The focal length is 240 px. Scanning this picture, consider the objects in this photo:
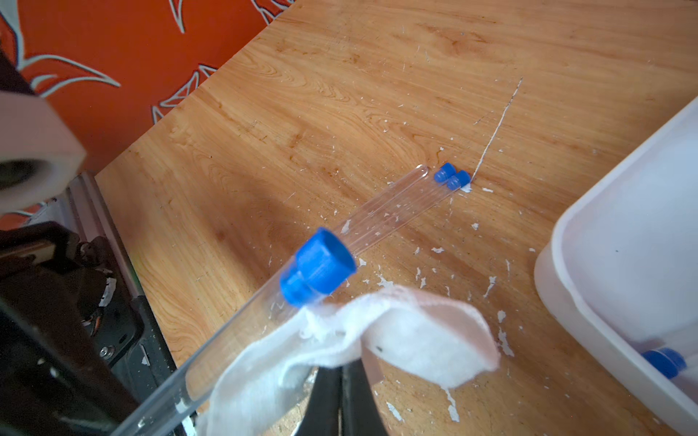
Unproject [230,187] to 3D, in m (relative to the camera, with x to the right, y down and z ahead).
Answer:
(-0.167, -0.035, 0.369)

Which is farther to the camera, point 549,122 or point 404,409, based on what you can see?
point 549,122

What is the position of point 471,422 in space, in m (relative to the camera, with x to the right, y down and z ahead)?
(0.100, 0.150, 0.187)

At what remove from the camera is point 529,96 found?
30.4 cm

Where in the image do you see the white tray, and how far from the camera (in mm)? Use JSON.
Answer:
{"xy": [589, 271], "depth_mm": 206}

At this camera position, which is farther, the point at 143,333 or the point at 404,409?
the point at 143,333

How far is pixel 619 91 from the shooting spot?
276 mm

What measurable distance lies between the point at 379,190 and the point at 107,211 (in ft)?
1.543

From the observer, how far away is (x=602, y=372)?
18.0 centimetres

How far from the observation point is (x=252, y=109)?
0.441 meters

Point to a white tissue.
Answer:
[415, 339]

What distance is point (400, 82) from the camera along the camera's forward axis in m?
0.374

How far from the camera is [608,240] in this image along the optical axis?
8.36 inches

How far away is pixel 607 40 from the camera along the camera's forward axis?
0.312 metres

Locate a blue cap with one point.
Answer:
[321,265]

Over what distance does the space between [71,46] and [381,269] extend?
0.625 metres

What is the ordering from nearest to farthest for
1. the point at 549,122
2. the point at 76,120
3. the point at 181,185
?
the point at 549,122
the point at 181,185
the point at 76,120

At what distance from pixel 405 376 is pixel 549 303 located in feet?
0.413

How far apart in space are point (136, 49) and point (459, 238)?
0.659 m

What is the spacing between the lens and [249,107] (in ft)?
1.475
